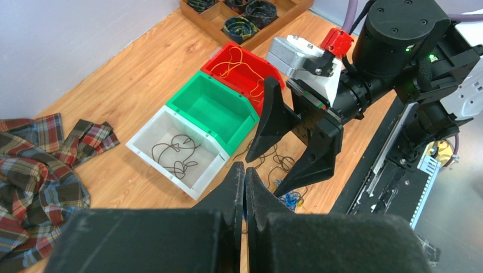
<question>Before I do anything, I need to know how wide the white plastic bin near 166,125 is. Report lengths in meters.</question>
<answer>0.117 m wide.</answer>
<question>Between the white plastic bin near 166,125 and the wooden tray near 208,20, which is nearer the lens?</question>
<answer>The white plastic bin, it seems.</answer>
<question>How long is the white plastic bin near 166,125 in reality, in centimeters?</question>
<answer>My estimate is 18.4 cm.</answer>
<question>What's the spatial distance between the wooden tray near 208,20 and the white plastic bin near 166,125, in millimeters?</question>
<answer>approx 371 mm</answer>
